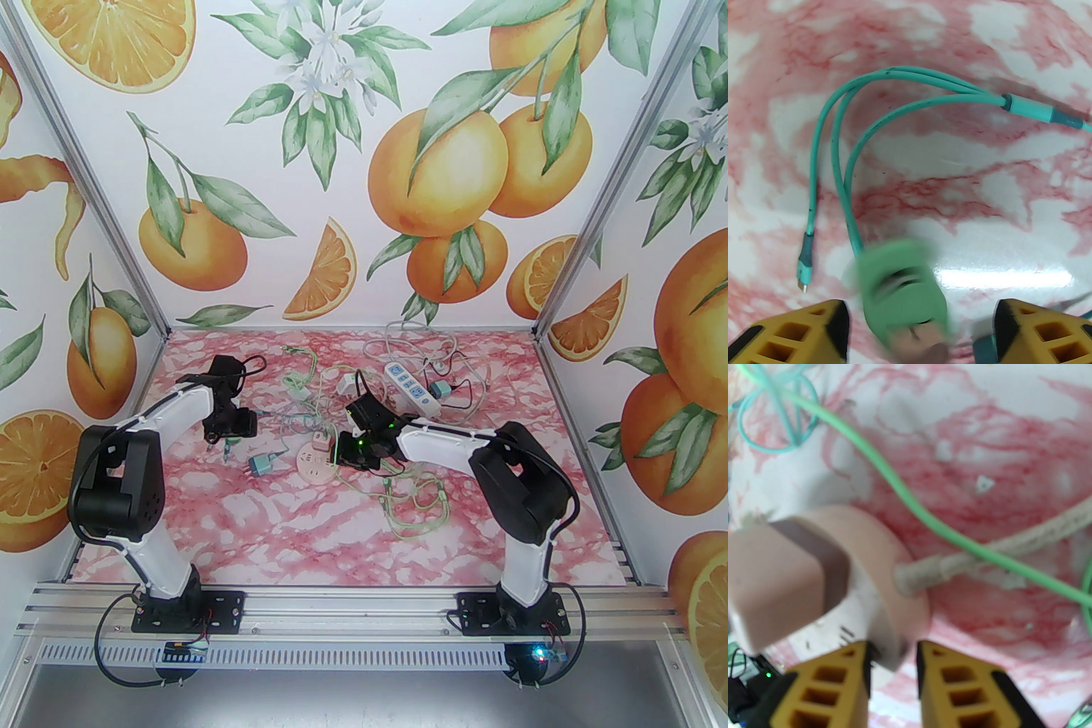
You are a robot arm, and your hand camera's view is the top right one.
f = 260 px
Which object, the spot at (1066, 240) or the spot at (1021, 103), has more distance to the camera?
spot at (1066, 240)

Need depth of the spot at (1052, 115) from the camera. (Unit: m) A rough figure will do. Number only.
0.10

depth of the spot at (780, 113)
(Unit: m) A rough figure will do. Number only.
0.12

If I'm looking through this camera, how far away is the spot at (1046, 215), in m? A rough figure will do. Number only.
0.12

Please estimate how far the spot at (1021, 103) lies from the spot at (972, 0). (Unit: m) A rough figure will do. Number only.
0.06

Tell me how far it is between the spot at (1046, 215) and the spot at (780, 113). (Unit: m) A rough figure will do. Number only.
0.15

